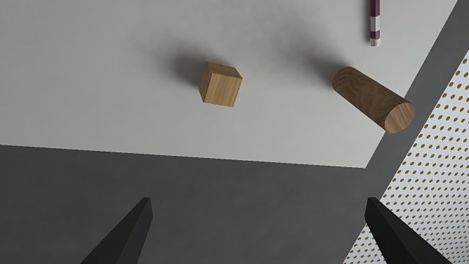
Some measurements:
- Looking at the image, how far left or right of the fingertips is the cylinder? [millimeters]
- 103 mm to the right
- Looking at the image, how far left or right of the fingertips is the block? [millimeters]
- 25 mm to the left
- Looking at the image, how far left or right of the fingertips is the pencil? [millimeters]
- 111 mm to the right
- Looking at the image, how far left or right of the fingertips is the point at [269, 78]? [millimeters]
- 19 mm to the right
- Looking at the image, how far left or right of the fingertips is the point at [179, 6]? [millimeters]
- 56 mm to the left
- Quick check: fingertips to the block, along the approach axis, how far? [millimeters]
- About 118 mm
